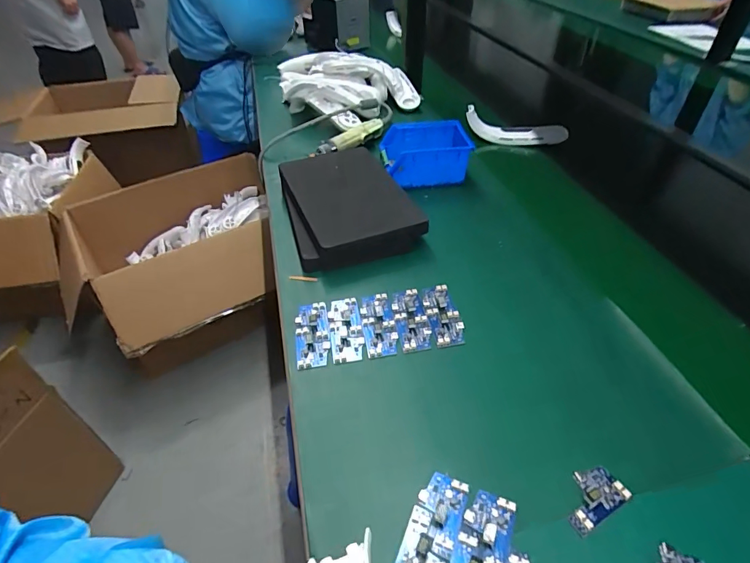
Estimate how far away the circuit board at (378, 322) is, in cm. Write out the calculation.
Edges: (374, 294), (384, 357)
Real size ~ 7.3 cm
Size in the image = sqrt((384 - 374)**2 + (357 - 294)**2) = 64 px
Focal length ~ 430 px
Depth = focal length * real size / size in the image = 430 * 7.3 / 64 = 49.0 cm
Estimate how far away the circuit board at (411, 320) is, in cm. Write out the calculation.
Edges: (404, 290), (420, 351)
Real size ~ 7.2 cm
Size in the image = sqrt((420 - 404)**2 + (351 - 290)**2) = 63 px
Depth = focal length * real size / size in the image = 430 * 7.2 / 63 = 49.1 cm
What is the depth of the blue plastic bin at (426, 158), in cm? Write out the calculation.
Edges: (379, 148), (474, 148)
Real size ~ 16.0 cm
Size in the image = 474 - 379 = 95 px
Depth = focal length * real size / size in the image = 430 * 16.0 / 95 = 72.4 cm
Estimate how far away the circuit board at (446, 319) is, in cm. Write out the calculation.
Edges: (434, 286), (454, 345)
Real size ~ 7.4 cm
Size in the image = sqrt((454 - 434)**2 + (345 - 286)**2) = 62 px
Depth = focal length * real size / size in the image = 430 * 7.4 / 62 = 51.3 cm
